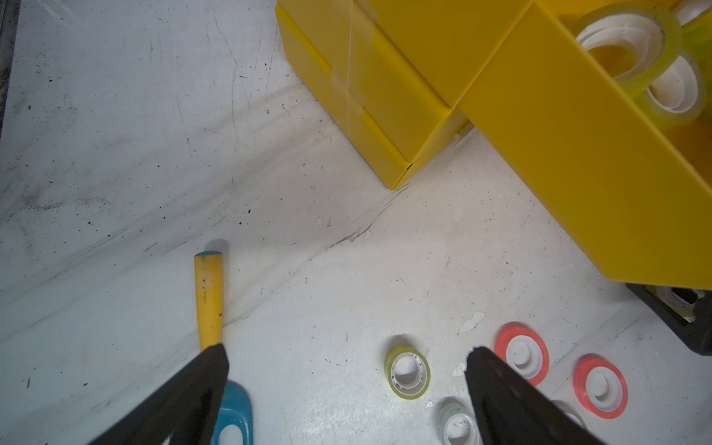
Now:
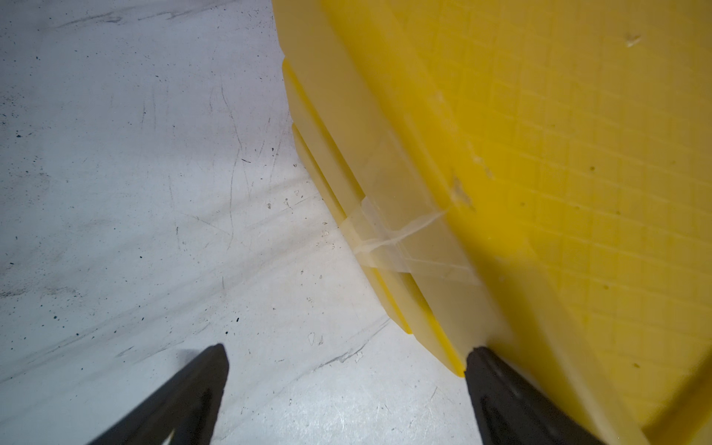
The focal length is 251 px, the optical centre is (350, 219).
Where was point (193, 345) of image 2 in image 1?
[211, 237]
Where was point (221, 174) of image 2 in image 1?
[222, 90]
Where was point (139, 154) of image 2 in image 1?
[150, 82]
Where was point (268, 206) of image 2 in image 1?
[267, 112]
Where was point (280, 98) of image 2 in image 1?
[267, 22]
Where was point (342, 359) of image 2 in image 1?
[351, 239]
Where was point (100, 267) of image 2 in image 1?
[124, 177]
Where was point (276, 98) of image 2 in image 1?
[264, 23]
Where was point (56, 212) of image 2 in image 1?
[84, 137]
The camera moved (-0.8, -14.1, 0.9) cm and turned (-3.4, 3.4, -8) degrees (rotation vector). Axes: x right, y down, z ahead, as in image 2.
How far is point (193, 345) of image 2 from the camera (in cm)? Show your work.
Match in image 1: (211, 237)
Lens distortion: small, but non-square pixels can throw off triangulation
Estimated depth ≈ 25.4 cm
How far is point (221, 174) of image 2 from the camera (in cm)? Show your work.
Match in image 1: (222, 90)
Lens distortion: small, but non-square pixels can throw off triangulation
Estimated depth ≈ 27.9 cm
